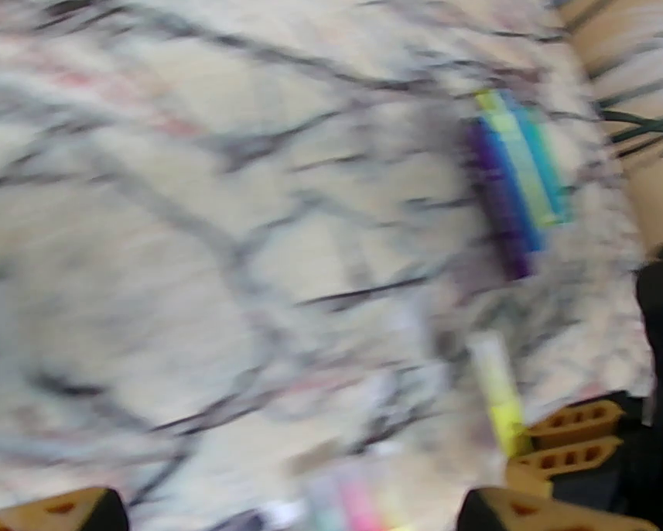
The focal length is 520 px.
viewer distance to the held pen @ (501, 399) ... 0.243 meters
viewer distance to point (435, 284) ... 0.286 meters
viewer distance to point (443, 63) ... 0.361 meters
